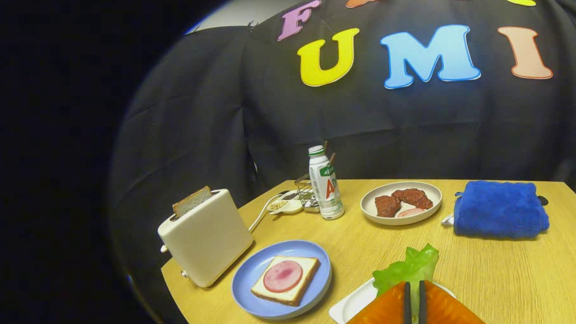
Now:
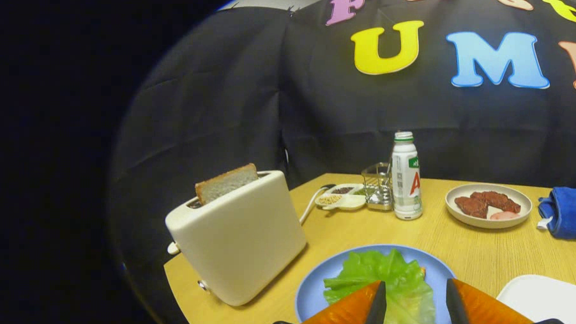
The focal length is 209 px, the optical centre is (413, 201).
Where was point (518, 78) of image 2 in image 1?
[447, 72]
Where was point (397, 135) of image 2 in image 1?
[310, 150]
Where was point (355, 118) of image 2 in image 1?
[304, 128]
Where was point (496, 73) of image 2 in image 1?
[426, 71]
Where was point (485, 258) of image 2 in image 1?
[374, 252]
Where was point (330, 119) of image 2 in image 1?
[284, 131]
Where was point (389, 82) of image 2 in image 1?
[330, 92]
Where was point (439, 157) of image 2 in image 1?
[377, 158]
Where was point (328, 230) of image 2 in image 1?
[272, 230]
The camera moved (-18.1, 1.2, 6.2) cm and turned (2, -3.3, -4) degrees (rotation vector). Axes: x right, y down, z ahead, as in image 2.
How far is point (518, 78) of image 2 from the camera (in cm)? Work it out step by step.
Same point in image 1: (447, 72)
Lens distortion: too large to triangulate
Depth by eye ≈ 56.5 cm
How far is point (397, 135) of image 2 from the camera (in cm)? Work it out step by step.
Same point in image 1: (310, 150)
Lens distortion: too large to triangulate
Depth by eye ≈ 40.4 cm
